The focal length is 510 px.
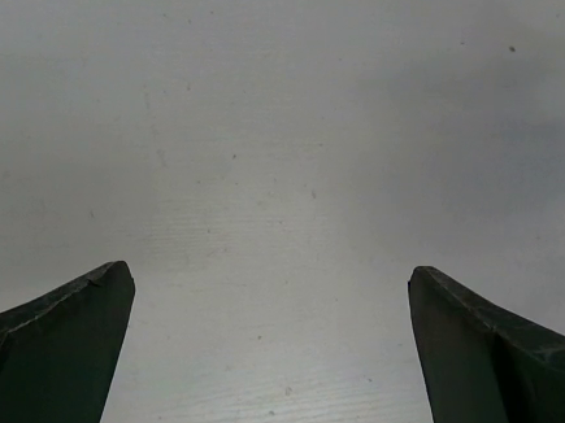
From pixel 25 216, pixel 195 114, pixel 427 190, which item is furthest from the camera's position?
pixel 427 190

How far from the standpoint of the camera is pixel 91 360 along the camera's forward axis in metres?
0.122

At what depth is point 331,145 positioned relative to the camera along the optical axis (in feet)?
1.363

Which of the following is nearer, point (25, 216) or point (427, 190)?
point (25, 216)

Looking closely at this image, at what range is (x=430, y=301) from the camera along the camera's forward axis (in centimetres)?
12.8

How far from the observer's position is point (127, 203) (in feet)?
1.196

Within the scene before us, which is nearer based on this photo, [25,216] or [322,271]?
[25,216]

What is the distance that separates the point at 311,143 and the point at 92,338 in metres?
0.308

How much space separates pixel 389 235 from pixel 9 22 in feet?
1.066

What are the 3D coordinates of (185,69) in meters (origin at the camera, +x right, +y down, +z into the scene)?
(-0.074, -0.109, 0.391)

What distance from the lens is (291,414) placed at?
37.2cm

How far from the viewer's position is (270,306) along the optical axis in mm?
381

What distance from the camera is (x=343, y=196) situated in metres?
0.411

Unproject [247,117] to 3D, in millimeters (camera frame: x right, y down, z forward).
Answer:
(-27, -73, 399)

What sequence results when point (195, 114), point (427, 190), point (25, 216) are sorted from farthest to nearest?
point (427, 190)
point (195, 114)
point (25, 216)

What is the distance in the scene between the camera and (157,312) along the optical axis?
359mm

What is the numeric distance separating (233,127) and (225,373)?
183mm

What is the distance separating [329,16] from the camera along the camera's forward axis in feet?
1.425

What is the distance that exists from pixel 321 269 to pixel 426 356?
0.264 meters

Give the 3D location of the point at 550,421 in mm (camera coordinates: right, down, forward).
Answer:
(37, 29, 69)

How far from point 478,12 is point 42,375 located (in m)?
0.498

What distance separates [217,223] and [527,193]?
28.5cm

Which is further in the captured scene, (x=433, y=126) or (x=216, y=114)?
(x=433, y=126)
